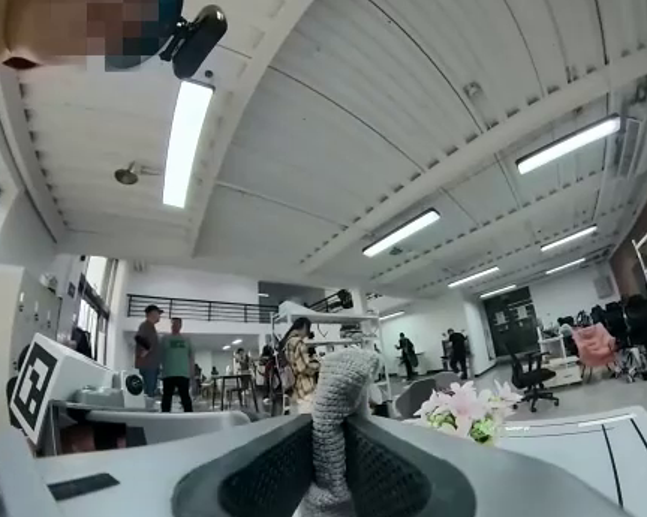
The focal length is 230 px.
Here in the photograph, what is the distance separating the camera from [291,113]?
1778mm

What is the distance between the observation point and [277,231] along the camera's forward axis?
3.33 metres

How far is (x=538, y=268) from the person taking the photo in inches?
174.62

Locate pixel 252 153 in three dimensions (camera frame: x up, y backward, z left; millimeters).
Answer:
(1012, -2086, 669)

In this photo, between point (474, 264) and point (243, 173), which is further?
point (474, 264)

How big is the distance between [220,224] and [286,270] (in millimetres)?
1597

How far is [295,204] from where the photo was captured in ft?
9.33

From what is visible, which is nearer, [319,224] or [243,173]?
[243,173]

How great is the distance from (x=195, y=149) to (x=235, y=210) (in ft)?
4.22

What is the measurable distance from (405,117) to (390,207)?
3.748 ft

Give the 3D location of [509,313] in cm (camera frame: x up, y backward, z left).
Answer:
(-122.0, -464.9, -477.0)

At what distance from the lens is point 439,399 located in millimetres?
363

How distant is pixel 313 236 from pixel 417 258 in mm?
2330

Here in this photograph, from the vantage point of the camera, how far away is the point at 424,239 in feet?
12.83

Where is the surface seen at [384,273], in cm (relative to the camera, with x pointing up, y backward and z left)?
(-32.2, -509.6, -139.2)

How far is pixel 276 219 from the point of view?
3.07 metres

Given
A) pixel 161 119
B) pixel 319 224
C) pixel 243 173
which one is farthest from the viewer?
pixel 319 224

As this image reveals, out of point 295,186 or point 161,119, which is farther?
point 295,186

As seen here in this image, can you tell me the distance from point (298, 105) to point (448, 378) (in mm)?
2953

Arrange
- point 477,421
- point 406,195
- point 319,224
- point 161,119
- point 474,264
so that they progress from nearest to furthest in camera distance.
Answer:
point 477,421
point 161,119
point 406,195
point 319,224
point 474,264

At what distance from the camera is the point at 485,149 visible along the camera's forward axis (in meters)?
1.93

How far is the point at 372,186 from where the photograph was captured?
2667 mm

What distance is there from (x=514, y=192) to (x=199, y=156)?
156.33 inches
